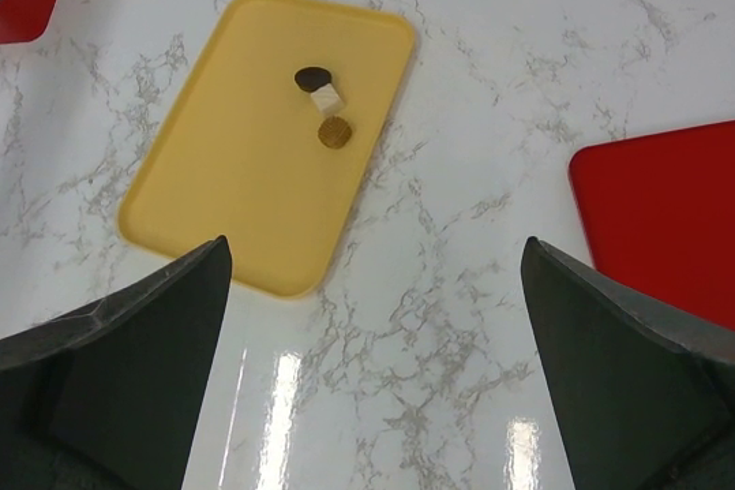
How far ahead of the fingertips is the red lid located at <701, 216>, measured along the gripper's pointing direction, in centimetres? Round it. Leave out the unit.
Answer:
17
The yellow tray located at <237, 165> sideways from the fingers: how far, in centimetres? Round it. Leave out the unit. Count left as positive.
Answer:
13
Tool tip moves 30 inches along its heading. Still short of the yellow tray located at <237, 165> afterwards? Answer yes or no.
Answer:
no
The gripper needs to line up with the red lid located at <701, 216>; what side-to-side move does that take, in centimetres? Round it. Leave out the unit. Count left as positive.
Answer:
-27
